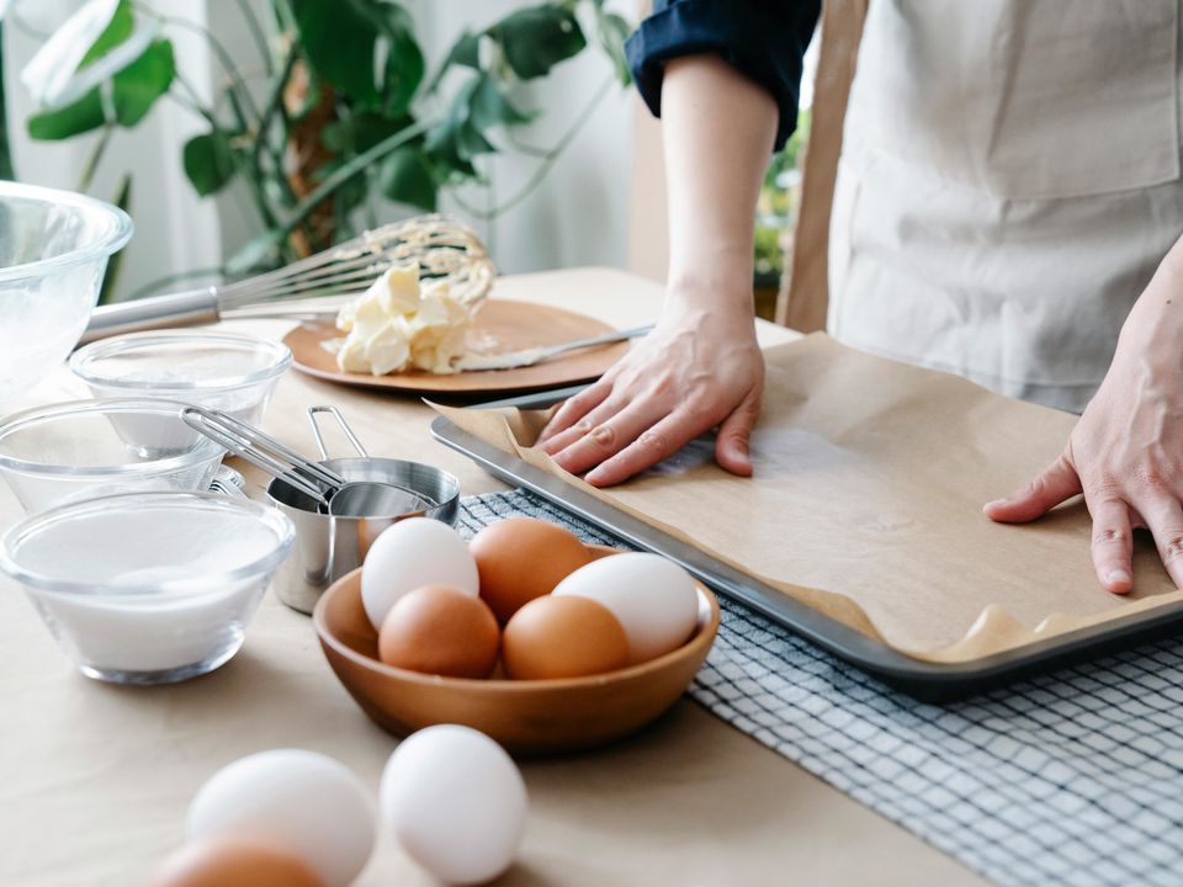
Operator: Is it the wooden bowl at (504,697) or the metal measuring scoop at (304,468) that's closer to the camera?
Robot: the wooden bowl
Operator: How wide is the white egg at (641,599), so I know how far to open the claw? No need to be exact.
Robot: approximately 41 millimetres
Operator: Tell me how wide the metal measuring scoop at (304,468) is. No need to be exact.
Robot: approximately 38 millimetres
